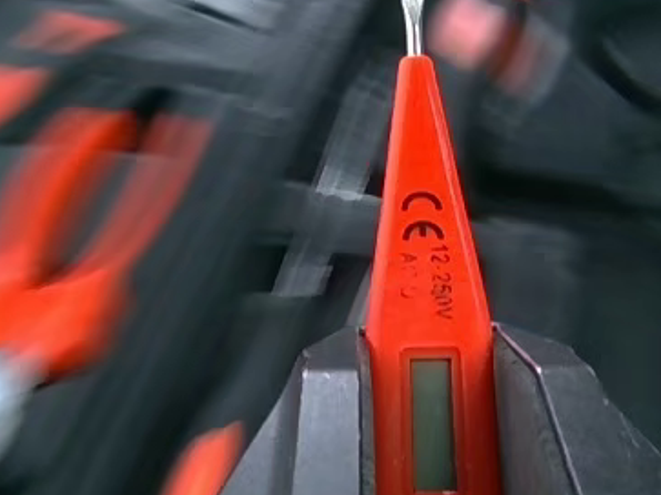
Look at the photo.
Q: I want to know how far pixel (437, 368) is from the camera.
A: 90 mm
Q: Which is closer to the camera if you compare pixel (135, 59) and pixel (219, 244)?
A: Pixel (219, 244)
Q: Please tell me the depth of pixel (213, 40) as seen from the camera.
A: 253 mm
